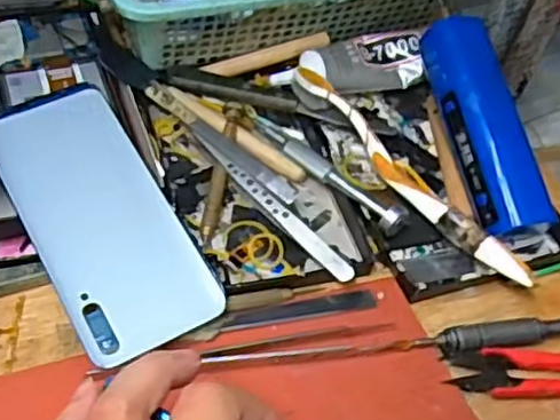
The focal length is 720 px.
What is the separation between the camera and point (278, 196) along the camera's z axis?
1.321 feet

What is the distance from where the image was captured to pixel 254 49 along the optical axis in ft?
1.549

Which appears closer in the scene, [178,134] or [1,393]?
[1,393]

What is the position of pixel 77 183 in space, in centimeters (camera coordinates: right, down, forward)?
(-10.7, -1.4, 37.4)

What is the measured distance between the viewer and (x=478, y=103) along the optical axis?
16.51 inches

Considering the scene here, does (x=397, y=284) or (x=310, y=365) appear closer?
(x=310, y=365)

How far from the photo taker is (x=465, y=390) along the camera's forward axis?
36.6 centimetres

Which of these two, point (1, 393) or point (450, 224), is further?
point (450, 224)

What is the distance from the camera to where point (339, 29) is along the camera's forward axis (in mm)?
483

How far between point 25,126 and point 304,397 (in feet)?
0.666

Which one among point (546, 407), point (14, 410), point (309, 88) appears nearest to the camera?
point (14, 410)

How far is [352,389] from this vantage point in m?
0.354

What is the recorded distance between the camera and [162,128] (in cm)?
44.1

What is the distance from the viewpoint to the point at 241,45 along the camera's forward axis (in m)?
0.465

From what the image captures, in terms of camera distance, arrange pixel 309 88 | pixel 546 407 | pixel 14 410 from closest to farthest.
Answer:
pixel 14 410, pixel 546 407, pixel 309 88

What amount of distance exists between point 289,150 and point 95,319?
15.5 centimetres

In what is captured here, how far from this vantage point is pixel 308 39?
0.476m

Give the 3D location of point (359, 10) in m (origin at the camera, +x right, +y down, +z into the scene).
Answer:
(0.051, -0.129, 0.477)

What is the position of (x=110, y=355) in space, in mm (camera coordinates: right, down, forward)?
(-79, 68, 332)

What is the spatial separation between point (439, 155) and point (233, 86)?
0.133 meters

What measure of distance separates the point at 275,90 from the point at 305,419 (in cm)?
20.2

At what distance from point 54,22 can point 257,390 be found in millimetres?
268

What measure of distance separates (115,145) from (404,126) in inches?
7.48
